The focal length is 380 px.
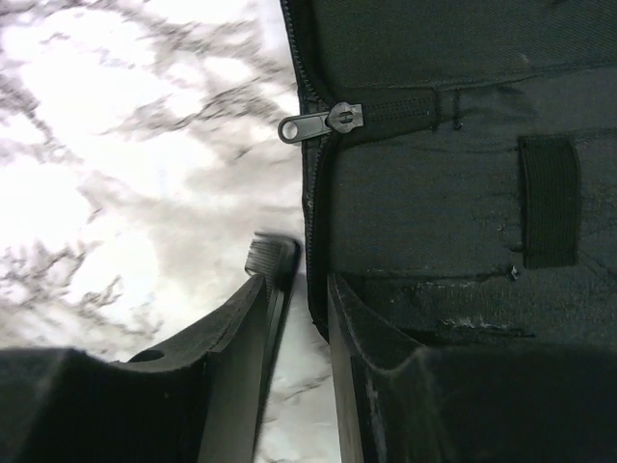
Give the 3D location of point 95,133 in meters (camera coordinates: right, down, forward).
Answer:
(-0.104, -0.048, 0.181)

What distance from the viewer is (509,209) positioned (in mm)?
125

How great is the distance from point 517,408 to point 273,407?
160mm

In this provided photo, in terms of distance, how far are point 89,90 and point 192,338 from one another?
0.154 metres

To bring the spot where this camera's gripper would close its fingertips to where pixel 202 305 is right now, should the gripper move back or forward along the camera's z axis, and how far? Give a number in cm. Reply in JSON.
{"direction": "forward", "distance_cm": 2.7}

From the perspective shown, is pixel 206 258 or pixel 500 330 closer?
pixel 500 330

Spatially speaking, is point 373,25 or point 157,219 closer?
point 373,25

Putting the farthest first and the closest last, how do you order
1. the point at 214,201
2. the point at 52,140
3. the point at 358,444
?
the point at 52,140, the point at 214,201, the point at 358,444

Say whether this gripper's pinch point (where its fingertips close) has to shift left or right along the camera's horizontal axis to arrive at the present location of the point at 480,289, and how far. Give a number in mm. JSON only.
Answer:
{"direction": "right", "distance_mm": 64}

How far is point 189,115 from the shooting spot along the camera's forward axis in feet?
0.543

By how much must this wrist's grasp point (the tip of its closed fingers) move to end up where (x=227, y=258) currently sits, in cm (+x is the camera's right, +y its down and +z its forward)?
(-3.1, -0.8, 2.0)

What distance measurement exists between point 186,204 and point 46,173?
8.5 centimetres

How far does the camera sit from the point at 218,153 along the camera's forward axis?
16.4cm

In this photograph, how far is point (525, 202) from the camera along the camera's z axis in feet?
0.401

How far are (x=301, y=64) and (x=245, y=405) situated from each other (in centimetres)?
11.1

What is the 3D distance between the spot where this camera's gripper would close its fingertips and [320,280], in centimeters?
1.0

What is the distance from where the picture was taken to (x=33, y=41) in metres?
0.185

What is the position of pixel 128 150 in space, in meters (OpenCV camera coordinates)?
(-0.086, -0.039, 0.177)

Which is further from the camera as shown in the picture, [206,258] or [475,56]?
[206,258]

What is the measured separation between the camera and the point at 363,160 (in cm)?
13.7

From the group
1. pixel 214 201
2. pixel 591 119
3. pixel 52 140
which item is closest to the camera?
pixel 591 119

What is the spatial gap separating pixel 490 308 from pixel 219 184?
118 millimetres

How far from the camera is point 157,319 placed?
0.607 ft

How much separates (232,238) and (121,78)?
91 millimetres

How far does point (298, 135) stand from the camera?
5.75 inches

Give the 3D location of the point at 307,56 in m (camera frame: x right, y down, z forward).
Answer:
(-0.001, -0.062, 0.132)

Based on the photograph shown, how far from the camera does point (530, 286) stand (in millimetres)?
124
